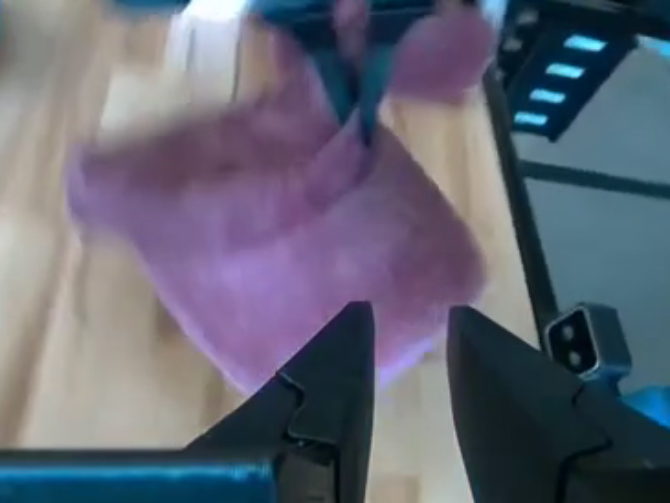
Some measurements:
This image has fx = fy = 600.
is the camera less than 2 inches away from the spot at column 307, row 404
True or false?
False
Which lies at a shorter distance from the camera: the spot at column 485, row 435 or the spot at column 391, row 136? Reply in plain English.
Pretty sure it's the spot at column 485, row 435.
in the picture how much farther away the spot at column 393, row 382 is than the spot at column 527, row 430
Reply in plain English.
Something like 12.0 inches.
For this image, is the spot at column 92, row 395 less than 30 inches away from the camera? True or false?
True
17 inches — is the spot at column 457, row 287 closer than that to the camera? True or false?
True
How far is the spot at column 92, row 395 to the spot at column 307, row 404? Reply in plain English.
Straight line: 11.6 inches.
How far is the spot at column 393, row 382 located from the spot at column 391, row 136? Reply in plain English.
About 6.4 inches, straight-line.
